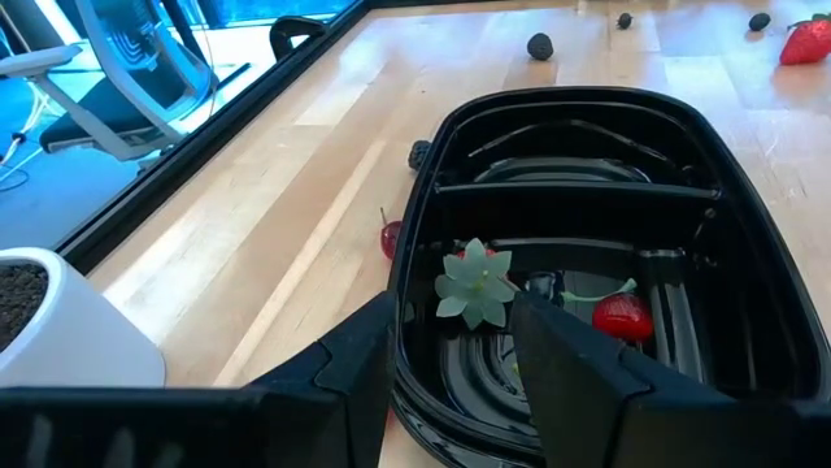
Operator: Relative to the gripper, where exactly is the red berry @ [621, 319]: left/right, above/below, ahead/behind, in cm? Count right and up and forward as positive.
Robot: 7.8, -4.1, 6.5
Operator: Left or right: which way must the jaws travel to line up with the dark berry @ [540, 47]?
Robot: right
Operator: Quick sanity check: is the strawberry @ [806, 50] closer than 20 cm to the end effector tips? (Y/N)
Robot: N
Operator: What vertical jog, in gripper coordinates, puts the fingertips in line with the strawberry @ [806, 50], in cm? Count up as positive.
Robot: 8.3
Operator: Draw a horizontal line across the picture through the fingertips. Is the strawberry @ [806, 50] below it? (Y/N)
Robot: N
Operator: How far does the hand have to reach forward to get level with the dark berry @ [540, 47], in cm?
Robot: 36.0
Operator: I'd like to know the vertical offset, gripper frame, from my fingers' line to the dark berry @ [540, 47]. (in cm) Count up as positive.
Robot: 9.2
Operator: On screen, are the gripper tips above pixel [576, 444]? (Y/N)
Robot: Y
